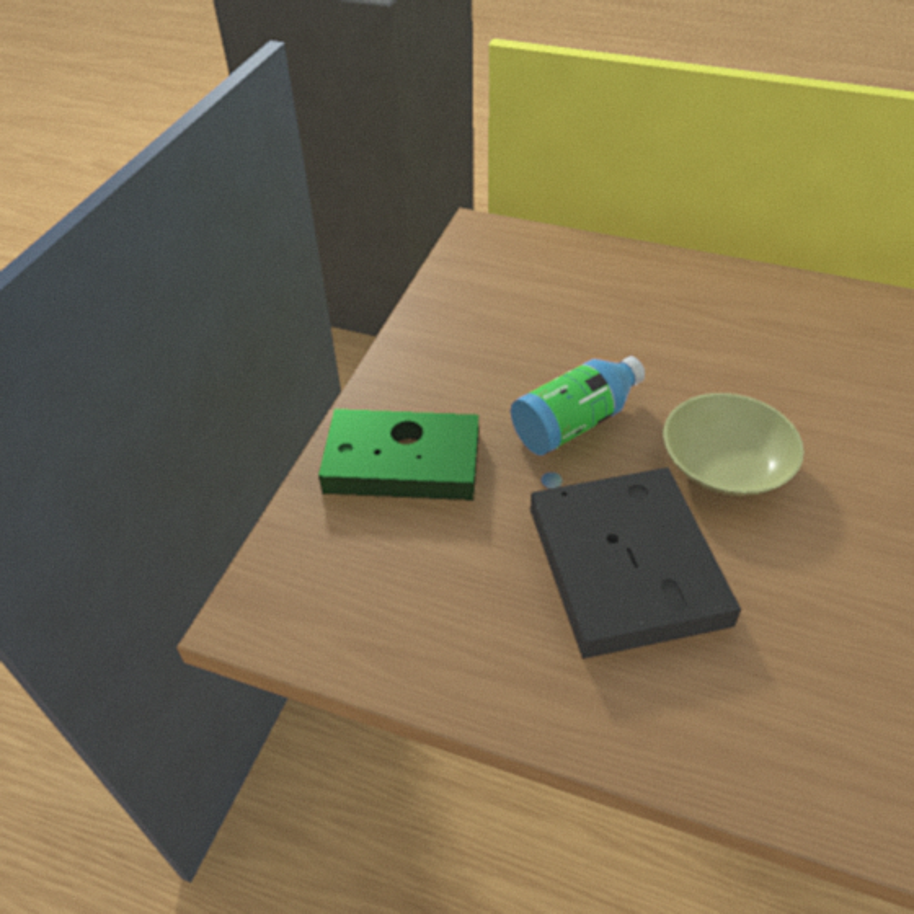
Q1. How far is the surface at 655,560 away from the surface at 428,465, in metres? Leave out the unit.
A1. 0.24

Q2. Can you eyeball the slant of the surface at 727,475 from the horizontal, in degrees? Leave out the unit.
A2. 0

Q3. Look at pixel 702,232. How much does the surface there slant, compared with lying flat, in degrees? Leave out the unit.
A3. 90

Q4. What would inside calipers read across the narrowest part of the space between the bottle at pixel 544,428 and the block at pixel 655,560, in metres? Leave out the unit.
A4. 0.05

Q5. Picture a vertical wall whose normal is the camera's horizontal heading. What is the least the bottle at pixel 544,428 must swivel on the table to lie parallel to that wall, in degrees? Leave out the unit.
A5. 36

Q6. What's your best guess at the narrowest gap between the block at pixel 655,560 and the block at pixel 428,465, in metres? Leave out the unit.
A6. 0.06

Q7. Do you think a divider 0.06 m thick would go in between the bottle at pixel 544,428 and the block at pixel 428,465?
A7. No.

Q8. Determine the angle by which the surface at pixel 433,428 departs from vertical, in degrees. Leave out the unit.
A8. 89

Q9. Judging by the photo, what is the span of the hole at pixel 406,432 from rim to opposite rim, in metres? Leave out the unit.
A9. 0.03

